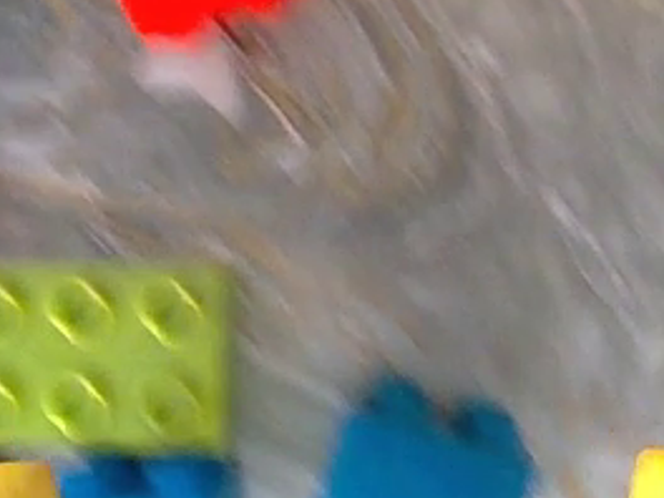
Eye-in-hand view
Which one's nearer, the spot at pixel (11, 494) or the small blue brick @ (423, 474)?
Going with the spot at pixel (11, 494).

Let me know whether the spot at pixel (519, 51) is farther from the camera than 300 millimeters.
nope

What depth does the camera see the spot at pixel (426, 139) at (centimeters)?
Looks like 19.1 centimeters.

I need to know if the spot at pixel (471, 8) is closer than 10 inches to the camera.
yep

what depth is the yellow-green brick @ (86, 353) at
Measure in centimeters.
About 17.4 centimeters.

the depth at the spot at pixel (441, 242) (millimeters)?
Approximately 190 millimeters.

